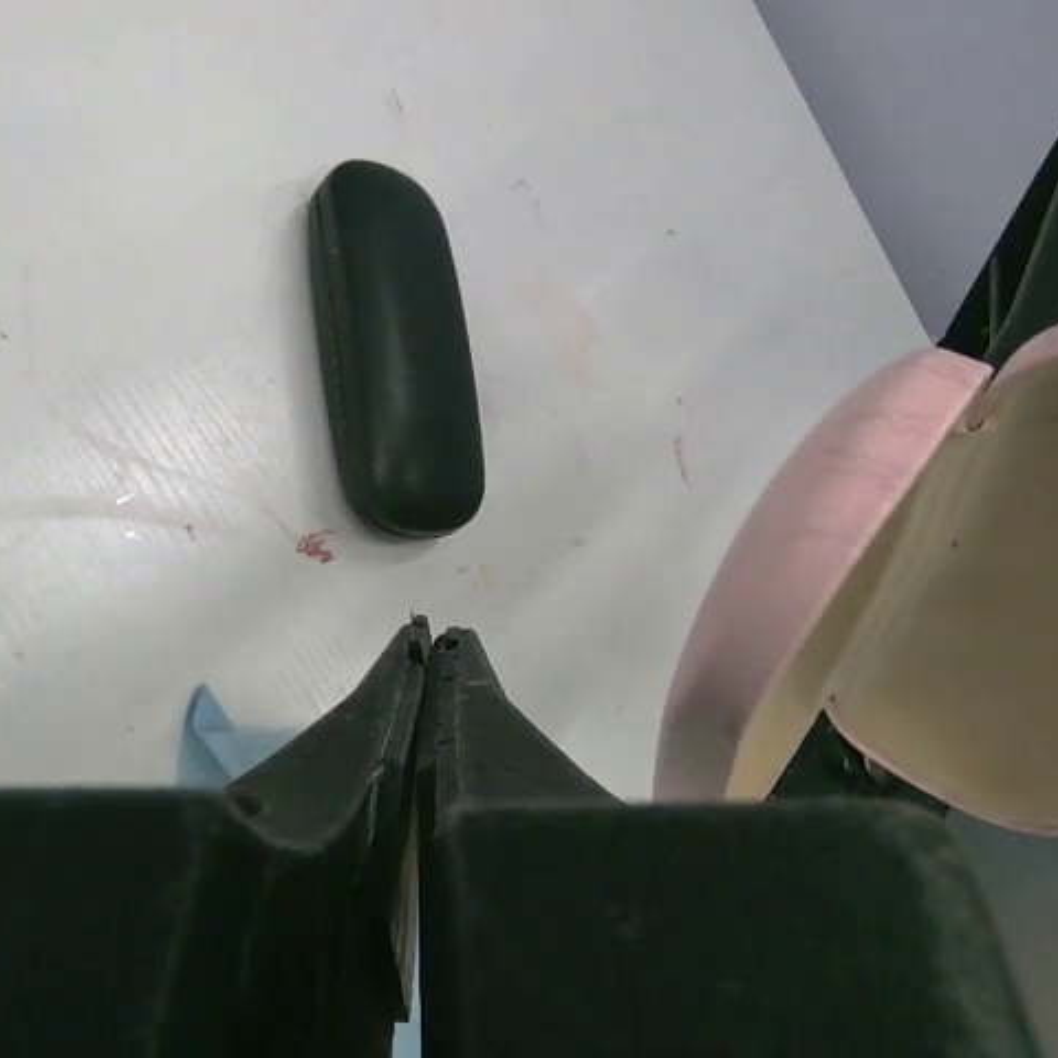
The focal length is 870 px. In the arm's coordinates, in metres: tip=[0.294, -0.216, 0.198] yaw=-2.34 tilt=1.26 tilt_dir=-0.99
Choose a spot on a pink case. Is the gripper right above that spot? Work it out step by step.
Pink case: at (1030, 571)
Where the gripper would land: (438, 648)
Offset right in the picture ≈ 0.075 m
Offset up in the picture ≈ 0.010 m
Picture right, in the arm's axes = (cos(yaw), sin(yaw)) = (cos(-2.34), sin(-2.34)) = (-0.696, -0.718)
Picture up, in the arm's axes = (-sin(yaw), cos(yaw)) = (0.718, -0.696)
Move = offset right · picture right + offset up · picture up = 0.075 · (-0.696, -0.718) + 0.010 · (0.718, -0.696) = (-0.045, -0.061) m
Goal = tip + move = (0.294, -0.216) + (-0.045, -0.061) = (0.249, -0.277) m
Length of the move = √((-0.045)² + (-0.061)²) = 0.076 m
Lined up (within 0.02 m)? 0.076 ≥ 0.02, so no
